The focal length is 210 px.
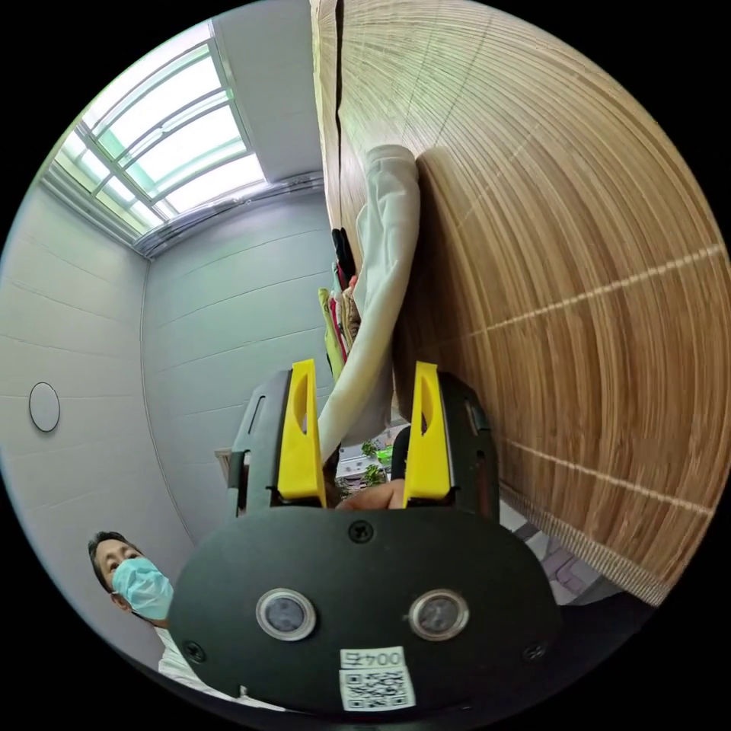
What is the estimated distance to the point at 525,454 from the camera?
10.2 cm

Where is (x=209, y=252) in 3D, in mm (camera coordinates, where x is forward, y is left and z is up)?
(1850, 1873, 1395)

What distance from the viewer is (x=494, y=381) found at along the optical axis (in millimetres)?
126

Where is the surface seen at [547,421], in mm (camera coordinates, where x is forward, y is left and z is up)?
(84, -93, -26)

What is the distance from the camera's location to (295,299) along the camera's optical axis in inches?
78.18

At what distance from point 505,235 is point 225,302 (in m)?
2.498

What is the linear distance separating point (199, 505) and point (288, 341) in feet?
7.866

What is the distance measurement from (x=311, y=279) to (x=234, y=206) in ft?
4.519

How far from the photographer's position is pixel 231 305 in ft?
6.258

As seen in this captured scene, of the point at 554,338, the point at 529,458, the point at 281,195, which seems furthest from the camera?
the point at 281,195

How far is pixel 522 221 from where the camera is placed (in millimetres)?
69

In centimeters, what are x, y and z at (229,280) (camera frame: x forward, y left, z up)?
(190.1, 150.5, 98.2)

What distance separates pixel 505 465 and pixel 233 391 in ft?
7.631

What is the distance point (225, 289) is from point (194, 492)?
96.45 inches

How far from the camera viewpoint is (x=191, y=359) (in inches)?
72.72

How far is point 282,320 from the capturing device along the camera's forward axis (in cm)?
197.2

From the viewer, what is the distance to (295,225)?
6.508 feet

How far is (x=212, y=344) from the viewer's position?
188.3 centimetres

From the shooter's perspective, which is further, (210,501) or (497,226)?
(210,501)

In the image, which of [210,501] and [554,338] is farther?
[210,501]

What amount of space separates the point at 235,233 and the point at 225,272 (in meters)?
0.519

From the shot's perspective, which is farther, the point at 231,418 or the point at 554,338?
the point at 231,418

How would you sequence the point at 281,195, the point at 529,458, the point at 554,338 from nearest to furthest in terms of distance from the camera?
the point at 554,338, the point at 529,458, the point at 281,195
